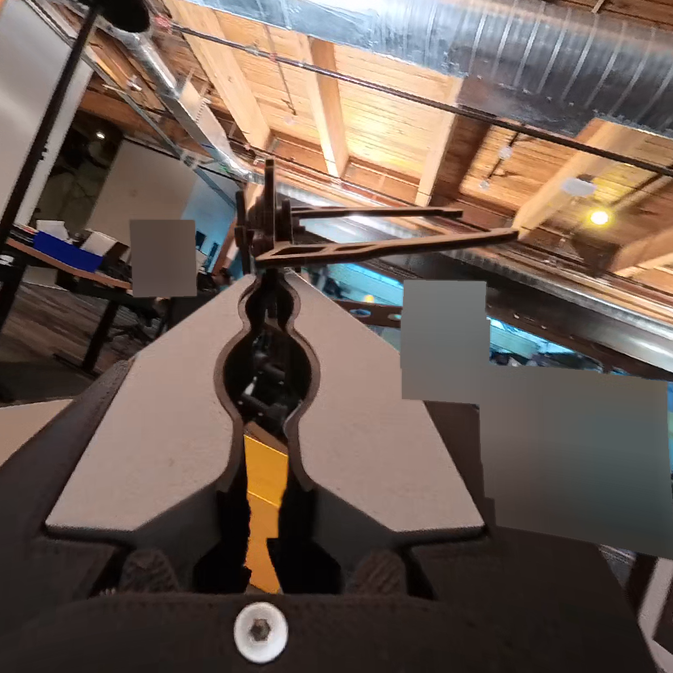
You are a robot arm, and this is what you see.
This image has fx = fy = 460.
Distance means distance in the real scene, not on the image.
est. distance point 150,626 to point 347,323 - 0.072 m
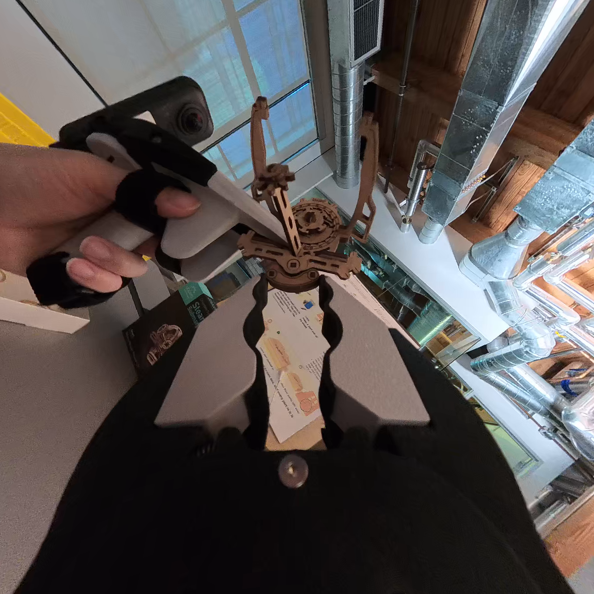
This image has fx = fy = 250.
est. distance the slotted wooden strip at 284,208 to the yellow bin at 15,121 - 0.634 m
